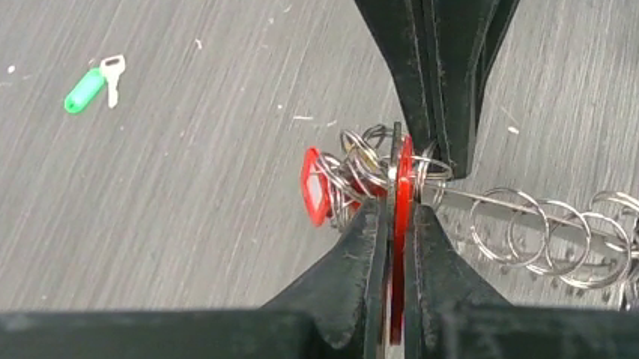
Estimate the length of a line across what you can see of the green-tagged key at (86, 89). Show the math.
True span ~ 4.7 cm
Opposite edges: (66, 110), (102, 73)
Span in the image = sqrt((102 - 66)**2 + (110 - 73)**2) = 52 px
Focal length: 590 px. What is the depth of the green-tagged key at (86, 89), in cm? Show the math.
Depth = focal length * true span / span in the image = 590 * 4.7 / 52 = 53.3 cm
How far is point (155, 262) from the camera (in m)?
0.472
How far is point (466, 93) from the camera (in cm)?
14.3
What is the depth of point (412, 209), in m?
0.132
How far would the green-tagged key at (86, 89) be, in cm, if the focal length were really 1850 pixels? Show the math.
Depth = focal length * true span / span in the image = 1850 * 4.7 / 52 = 167.2 cm
